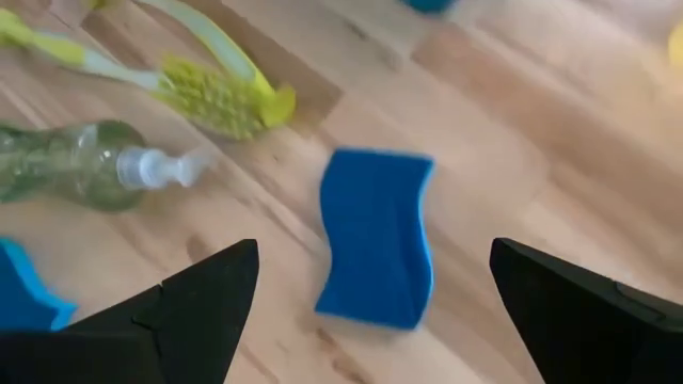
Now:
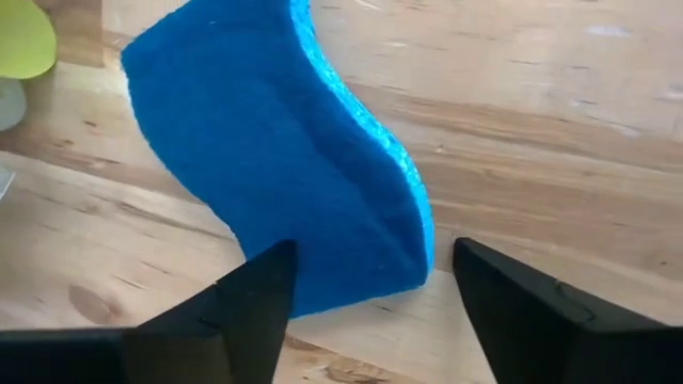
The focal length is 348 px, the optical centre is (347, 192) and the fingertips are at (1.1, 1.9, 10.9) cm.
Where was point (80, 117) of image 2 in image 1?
[272, 152]
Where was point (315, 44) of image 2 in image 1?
[422, 204]
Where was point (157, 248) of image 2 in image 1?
[268, 241]
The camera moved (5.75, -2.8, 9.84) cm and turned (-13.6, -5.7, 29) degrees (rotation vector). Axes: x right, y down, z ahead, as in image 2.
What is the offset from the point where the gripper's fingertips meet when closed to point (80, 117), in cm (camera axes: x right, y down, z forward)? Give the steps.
Match in image 1: (272, 152)
Lens distortion: small
Corrected for the turn = (272, 152) rotated by (13.6, 5.7, -29) degrees = (273, 104)
Parallax in x = 273 - 80 = 193 px
Pixels from centre = 273 - 347 = -74 px
Depth = (focal length × move right - pixels from centre × move ahead) / parallax = (348 × 5.75 - (-74) × 9.84) / 193 = (2001 - (-728.16)) / 193 = 2729.16 / 193 = 14.1 cm
Right of the camera ≈ -11.0 cm
Down from the camera ≈ -3.1 cm
Offset = (right, down, depth) - fingertips = (-11.0, -3.1, 14.1) - (1.1, 1.9, 10.9) = (-12.1, -5.0, 3.2) cm
Would the fingertips close on that exact spot? no
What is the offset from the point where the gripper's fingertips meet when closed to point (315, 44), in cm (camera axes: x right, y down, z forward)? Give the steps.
Match in image 1: (422, 204)
Lens distortion: small
Corrected for the turn = (422, 204) rotated by (13.6, 5.7, -29) degrees = (436, 73)
Parallax in x = 436 - 315 = 121 px
Pixels from centre = 436 - 347 = 89 px
Depth = (focal length × move right - pixels from centre × move ahead) / parallax = (348 × 5.75 - 89 × 9.84) / 121 = (2001 - 875.76) / 121 = 1125.24 / 121 = 9.3 cm
Right of the camera = (x - centre x) × depth / focal length = (315 - 347) × 9.3 / 348 = -0.9 cm
Down from the camera = (y - centre y) × depth / focal length = (44 - 192) × 9.3 / 348 = -4.0 cm
Offset = (right, down, depth) - fingertips = (-0.9, -4.0, 9.3) - (1.1, 1.9, 10.9) = (-2.0, -5.9, -1.6) cm
Would the fingertips close on that exact spot? no
